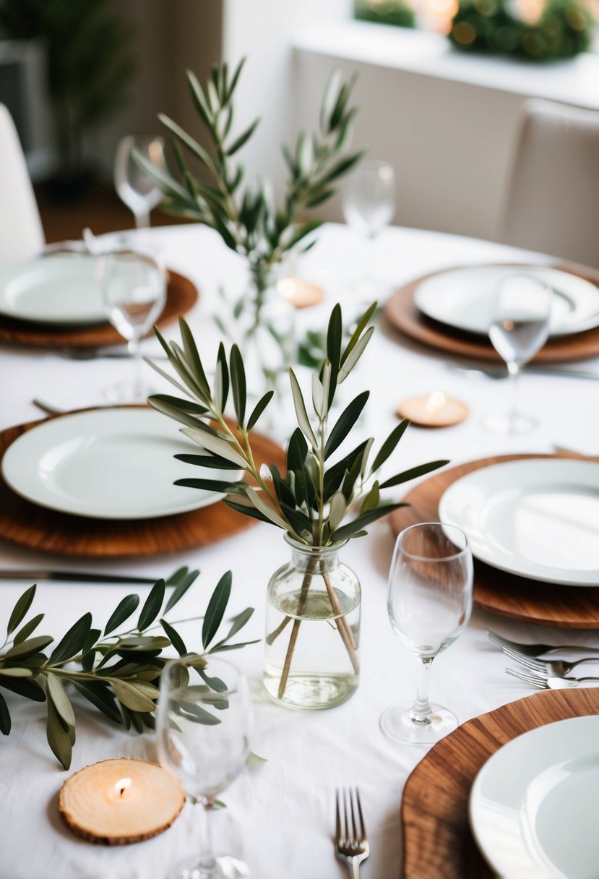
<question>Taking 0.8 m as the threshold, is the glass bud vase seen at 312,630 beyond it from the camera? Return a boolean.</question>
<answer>True</answer>
